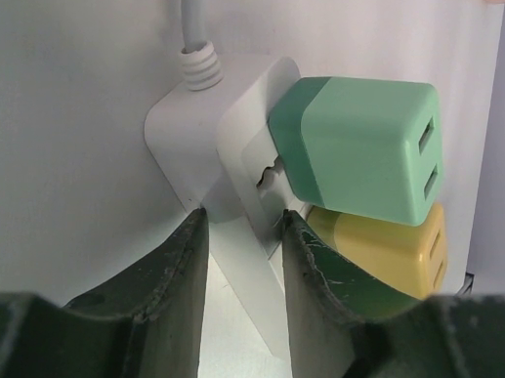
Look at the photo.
Going to the short white power strip after the green adapter, would the gripper head right or left?
left
Which word wrongly describes where the green adapter is relative to the short white power strip, right or left?
left
